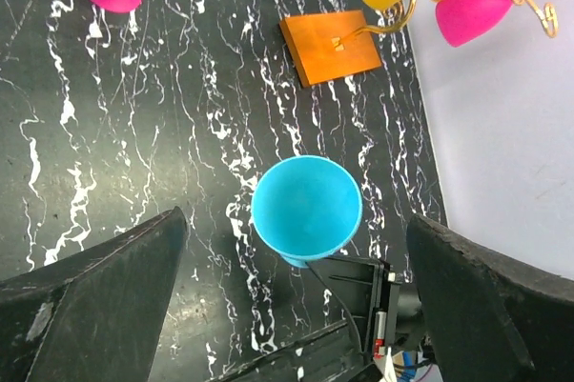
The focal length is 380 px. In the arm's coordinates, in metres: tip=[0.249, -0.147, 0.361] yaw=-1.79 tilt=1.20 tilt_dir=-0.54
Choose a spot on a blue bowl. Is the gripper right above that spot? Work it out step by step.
Blue bowl: pixel (306, 199)
Spot straight below the gripper: (100, 237)
Error right in the picture ≈ 0.116 m
Error up in the picture ≈ 0.030 m
Picture right, in the arm's axes = (cos(yaw), sin(yaw)) = (cos(-1.79), sin(-1.79)) = (-0.217, -0.976)
Picture up, in the arm's axes = (-sin(yaw), cos(yaw)) = (0.976, -0.217)
Move = error right × picture right + error up × picture up = 0.116 × (-0.217, -0.976) + 0.030 × (0.976, -0.217) = (0.004, -0.120) m
New position = tip + move = (0.249, -0.147) + (0.004, -0.120) = (0.253, -0.267) m
Distance to move = √(0.004² + (-0.120)²) = 0.120 m
Lined up (within 0.02 m)? 0.120 ≥ 0.02, so no
